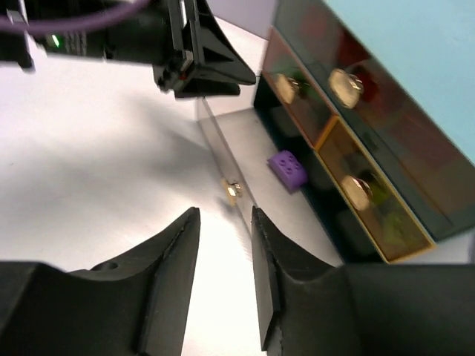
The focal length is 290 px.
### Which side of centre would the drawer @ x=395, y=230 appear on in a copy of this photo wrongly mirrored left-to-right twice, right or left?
right

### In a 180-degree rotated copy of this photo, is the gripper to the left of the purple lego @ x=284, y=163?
no

